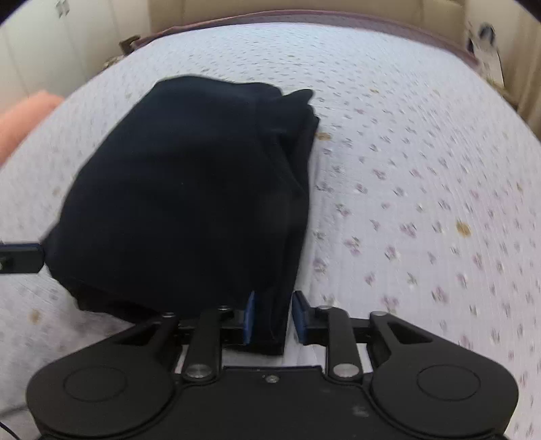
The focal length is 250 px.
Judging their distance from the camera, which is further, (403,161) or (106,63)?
(106,63)

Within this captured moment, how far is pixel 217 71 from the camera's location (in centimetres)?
55.1

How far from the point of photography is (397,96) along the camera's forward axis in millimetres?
450

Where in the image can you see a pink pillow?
(23, 118)

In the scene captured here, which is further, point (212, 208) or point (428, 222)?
point (428, 222)

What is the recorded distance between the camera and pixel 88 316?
7.80 inches

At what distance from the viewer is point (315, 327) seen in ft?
0.301

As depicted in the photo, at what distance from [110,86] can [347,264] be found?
93.8cm

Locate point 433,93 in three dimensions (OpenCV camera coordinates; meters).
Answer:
(0.418, -0.370, 0.484)

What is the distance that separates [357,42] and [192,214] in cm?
104.8

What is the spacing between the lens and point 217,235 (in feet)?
0.547

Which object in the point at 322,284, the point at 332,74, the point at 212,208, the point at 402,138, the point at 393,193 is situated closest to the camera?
the point at 212,208

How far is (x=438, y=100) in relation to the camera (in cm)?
46.1

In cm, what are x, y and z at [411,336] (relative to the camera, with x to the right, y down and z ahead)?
(4.8, 3.6, 7.4)

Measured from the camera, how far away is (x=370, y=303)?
0.699ft

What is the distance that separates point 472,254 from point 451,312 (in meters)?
0.087

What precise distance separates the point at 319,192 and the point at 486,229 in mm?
240

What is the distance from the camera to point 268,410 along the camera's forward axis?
0.146 ft
